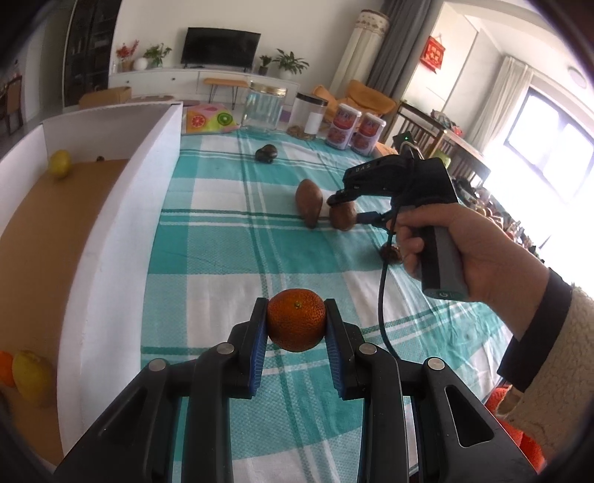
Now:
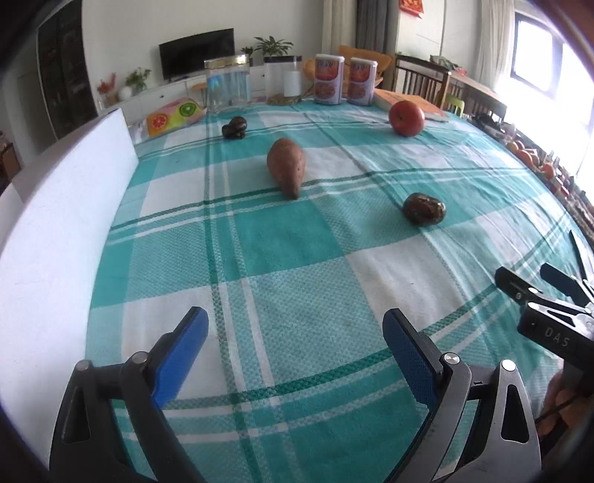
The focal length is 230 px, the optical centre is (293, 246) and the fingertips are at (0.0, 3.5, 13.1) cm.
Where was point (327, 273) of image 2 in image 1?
[331, 280]
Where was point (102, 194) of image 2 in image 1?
[162, 179]
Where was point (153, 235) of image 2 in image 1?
[206, 227]
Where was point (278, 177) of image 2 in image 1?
[305, 210]
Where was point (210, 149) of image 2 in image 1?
[245, 166]
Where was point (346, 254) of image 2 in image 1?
[342, 271]
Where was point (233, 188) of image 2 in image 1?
[268, 208]
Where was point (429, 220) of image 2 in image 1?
[395, 261]
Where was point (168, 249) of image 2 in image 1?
[222, 241]
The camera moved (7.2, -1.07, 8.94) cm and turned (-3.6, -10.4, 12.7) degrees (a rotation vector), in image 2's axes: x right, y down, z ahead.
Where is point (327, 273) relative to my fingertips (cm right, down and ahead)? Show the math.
Match in image 1: (331, 280)
Lens distortion: small
With the camera's turn undone = (331, 280) rotated by (3.6, 10.4, -12.7) degrees = (380, 252)
Disparity in x = 380 - 327 = 53 px
Pixels from centre = 380 - 293 = 87 px
Depth = (focal length * move right - pixels from centre * move ahead) / disparity = (230 * 7.2 - 87 * 8.94) / 53 = (1656 - 777.78) / 53 = 878.22 / 53 = 16.6 cm
Right of the camera = (x - centre x) * depth / focal length = (327 - 293) * 16.6 / 230 = 2.5 cm
Down from the camera = (y - centre y) * depth / focal length = (273 - 246) * 16.6 / 230 = 1.9 cm
Offset = (right, down, depth) - fingertips = (2.5, 1.9, 16.6) - (0.0, 3.5, 13.1) = (2.5, -1.6, 3.5) cm
Would the fingertips close on that exact spot? no
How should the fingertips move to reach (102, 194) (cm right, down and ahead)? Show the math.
Match in image 1: (162, 179)
Lens distortion: too large to triangulate
Depth by eye ≈ 17.9 cm
Right of the camera ≈ -20.6 cm
Down from the camera ≈ -5.6 cm
Offset = (right, down, depth) - fingertips = (-20.6, -5.6, 17.9) - (0.0, 3.5, 13.1) = (-20.6, -9.1, 4.8) cm
Would the fingertips close on that exact spot? no
